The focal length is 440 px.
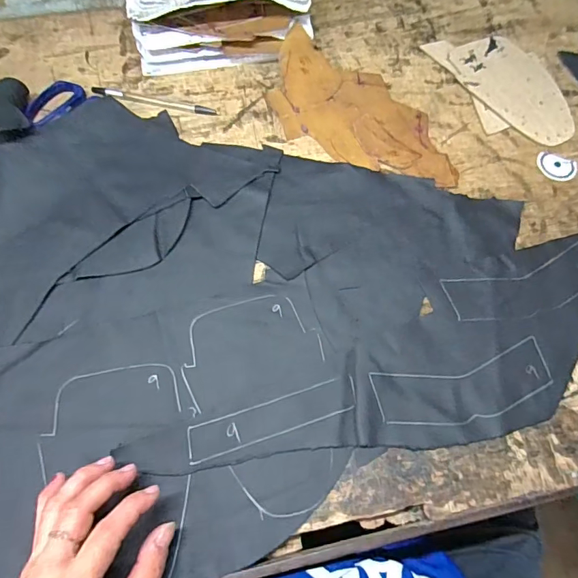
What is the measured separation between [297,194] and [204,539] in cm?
29.8

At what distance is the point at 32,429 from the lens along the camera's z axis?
1.084 ft

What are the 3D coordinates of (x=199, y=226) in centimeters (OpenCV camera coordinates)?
(-8.3, -5.8, 41.1)

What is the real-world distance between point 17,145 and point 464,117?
45.5cm

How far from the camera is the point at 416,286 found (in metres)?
0.395

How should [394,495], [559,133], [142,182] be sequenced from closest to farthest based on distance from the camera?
1. [394,495]
2. [142,182]
3. [559,133]

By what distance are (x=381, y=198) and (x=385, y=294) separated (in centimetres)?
9.9

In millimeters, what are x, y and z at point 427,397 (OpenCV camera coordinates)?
(111, 87, 353)

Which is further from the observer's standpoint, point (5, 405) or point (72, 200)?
point (72, 200)

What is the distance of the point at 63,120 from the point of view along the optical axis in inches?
17.56

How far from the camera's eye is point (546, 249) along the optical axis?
1.360 ft

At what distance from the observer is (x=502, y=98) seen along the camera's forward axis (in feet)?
1.590

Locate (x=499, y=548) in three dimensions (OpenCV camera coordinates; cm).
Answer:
(19.0, 23.5, 40.0)

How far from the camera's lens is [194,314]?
374 millimetres

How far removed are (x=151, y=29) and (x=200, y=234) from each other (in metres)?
0.245

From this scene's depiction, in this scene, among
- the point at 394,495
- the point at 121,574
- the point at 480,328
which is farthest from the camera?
the point at 480,328

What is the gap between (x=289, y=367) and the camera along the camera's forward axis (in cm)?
36.1

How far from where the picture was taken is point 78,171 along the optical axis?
0.423 metres

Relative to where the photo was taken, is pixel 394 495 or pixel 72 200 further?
pixel 72 200

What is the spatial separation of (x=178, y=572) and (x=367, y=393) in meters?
0.183

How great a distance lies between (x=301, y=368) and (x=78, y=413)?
0.176 m

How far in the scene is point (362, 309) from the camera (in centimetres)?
38.3

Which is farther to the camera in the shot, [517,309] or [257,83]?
[257,83]
